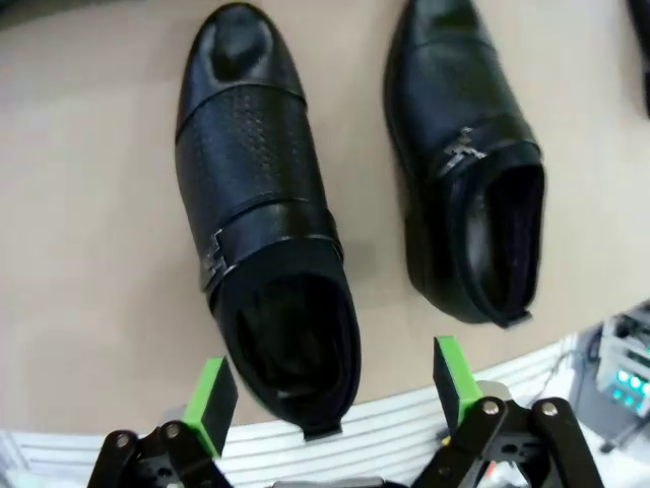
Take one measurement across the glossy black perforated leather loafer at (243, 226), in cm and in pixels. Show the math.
Real size ≈ 7.8 cm
Edges: (194, 239), (327, 206)
Size in the image = sqrt((327 - 194)^2 + (239 - 206)^2) = 137 px
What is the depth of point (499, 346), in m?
0.353
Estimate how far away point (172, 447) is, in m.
0.084
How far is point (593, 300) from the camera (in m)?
0.397
